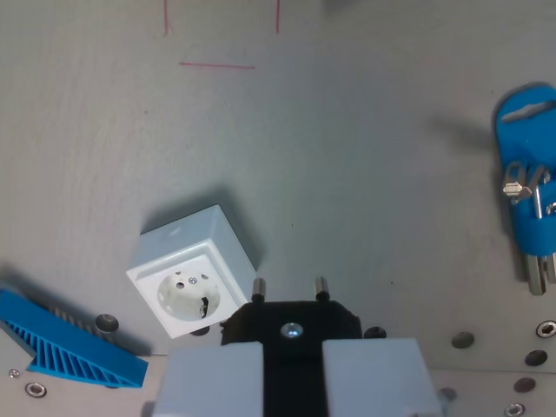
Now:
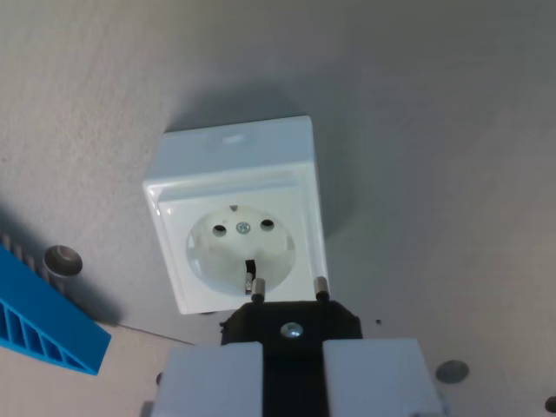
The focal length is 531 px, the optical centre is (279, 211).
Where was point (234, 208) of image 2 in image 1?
[179, 273]
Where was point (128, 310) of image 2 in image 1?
[154, 344]
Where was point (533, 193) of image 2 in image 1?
[372, 212]
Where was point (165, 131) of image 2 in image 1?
[140, 234]
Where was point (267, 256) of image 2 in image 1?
[211, 294]
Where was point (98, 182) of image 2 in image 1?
[112, 271]
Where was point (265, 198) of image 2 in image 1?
[191, 264]
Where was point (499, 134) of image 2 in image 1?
[334, 185]
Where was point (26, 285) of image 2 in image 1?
[87, 342]
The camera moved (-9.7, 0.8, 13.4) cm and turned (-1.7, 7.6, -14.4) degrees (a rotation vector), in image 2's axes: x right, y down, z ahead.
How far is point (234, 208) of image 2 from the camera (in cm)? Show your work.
In image 1: (179, 273)
Lens distortion: small
With the camera's turn undone = (179, 273) rotated by (1.7, -7.6, 14.4) degrees = (94, 222)
Disparity in x = 94 - 234 = -140 px
Pixels from centre = 94 - 279 = -185 px
Depth = (focal length * move right - pixels from centre * move ahead) / disparity = (531 * (-9.7) - (-185) * 13.4) / (-140) = (-5150.7 - (-2479)) / (-140) = -2671.7 / (-140) = 19.1 cm
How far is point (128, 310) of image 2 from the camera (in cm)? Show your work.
In image 1: (154, 344)
Lens distortion: small
With the camera's turn undone = (154, 344) rotated by (1.7, -7.6, 14.4) degrees = (50, 288)
Disparity in x = 50 - 128 = -78 px
Pixels from centre = 50 - 279 = -229 px
Depth = (focal length * move right - pixels from centre * move ahead) / disparity = (531 * (-9.7) - (-229) * 13.4) / (-78) = (-5150.7 - (-3068.6)) / (-78) = -2082.1 / (-78) = 26.7 cm
